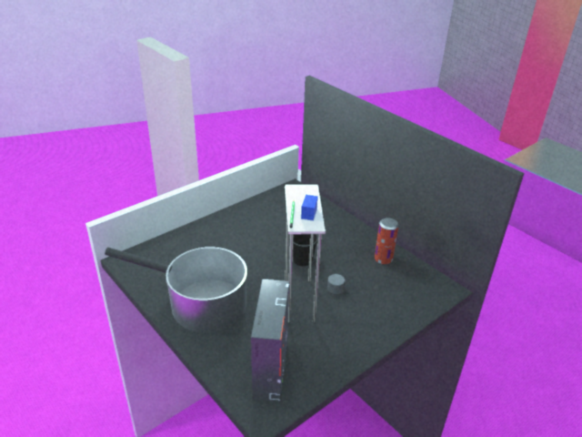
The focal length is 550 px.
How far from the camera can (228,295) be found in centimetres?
133.1

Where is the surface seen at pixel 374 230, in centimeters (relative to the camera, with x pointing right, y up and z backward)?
(26.2, -3.9, -174.5)

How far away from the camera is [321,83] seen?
176.9 centimetres

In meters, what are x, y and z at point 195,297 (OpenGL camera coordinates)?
(-0.255, -0.209, -1.475)

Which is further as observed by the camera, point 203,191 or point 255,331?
point 203,191

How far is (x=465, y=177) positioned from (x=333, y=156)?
512mm

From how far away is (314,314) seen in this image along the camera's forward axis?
140.5cm

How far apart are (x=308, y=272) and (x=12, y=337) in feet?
5.427

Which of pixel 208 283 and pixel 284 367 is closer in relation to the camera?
pixel 284 367

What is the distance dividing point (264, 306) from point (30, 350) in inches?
66.73

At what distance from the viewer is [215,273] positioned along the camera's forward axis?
1519 mm

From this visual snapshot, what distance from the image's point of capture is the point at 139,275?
1.545 metres

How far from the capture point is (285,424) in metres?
1.175

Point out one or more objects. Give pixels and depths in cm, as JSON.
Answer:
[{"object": "cup", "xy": [303, 251], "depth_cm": 155.3}, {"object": "box", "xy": [269, 340], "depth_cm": 110.7}, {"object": "block", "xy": [309, 207], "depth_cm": 124.2}, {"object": "cylinder", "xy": [336, 284], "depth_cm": 148.7}]

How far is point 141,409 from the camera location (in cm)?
203.0

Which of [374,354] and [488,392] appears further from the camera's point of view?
[488,392]

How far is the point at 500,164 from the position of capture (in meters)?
1.374

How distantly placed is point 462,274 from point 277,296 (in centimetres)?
64.9
